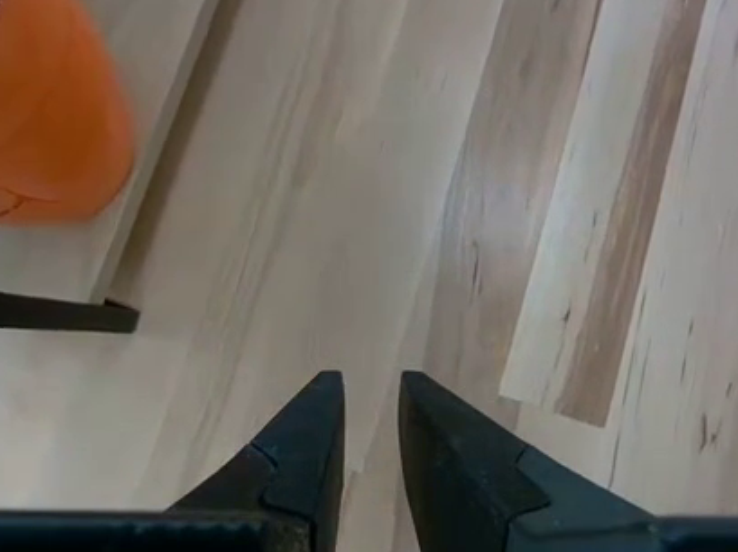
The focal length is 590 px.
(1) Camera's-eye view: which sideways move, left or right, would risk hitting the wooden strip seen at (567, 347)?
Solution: Right.
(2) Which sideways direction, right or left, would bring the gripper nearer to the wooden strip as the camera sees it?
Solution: Right.
